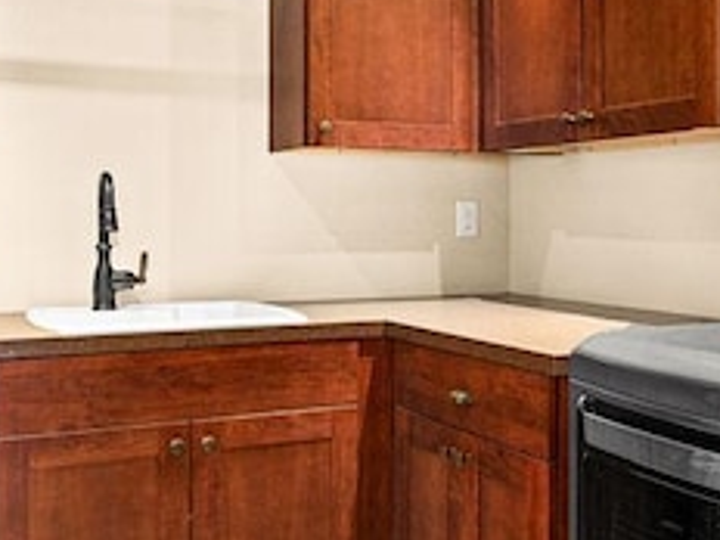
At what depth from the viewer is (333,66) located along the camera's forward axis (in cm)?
302

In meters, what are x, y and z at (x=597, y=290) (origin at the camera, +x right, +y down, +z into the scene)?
(0.66, 0.05, 3.12)

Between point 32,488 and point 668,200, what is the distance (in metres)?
1.62

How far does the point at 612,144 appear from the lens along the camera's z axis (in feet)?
9.44

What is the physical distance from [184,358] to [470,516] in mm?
715

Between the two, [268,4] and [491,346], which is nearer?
[491,346]

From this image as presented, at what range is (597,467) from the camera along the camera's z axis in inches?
70.6

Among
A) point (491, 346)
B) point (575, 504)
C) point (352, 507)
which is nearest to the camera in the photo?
point (575, 504)

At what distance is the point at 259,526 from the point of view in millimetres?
2679

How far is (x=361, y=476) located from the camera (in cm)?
277

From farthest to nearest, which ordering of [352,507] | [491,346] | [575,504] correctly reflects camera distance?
1. [352,507]
2. [491,346]
3. [575,504]

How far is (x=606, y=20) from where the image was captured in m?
2.56

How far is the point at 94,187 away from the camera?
3087 mm

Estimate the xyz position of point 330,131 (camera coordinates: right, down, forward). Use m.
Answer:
(-0.08, -0.37, 3.02)

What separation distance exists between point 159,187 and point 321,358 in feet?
2.51

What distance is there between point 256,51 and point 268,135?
0.24 m

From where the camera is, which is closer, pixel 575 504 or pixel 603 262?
pixel 575 504

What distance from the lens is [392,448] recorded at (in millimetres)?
2777

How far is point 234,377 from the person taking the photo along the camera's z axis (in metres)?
2.63

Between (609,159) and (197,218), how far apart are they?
115 centimetres

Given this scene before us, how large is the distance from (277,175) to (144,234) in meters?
0.42

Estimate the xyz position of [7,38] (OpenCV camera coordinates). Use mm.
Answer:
(-905, -602, 2985)

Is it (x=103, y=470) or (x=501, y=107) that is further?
(x=501, y=107)
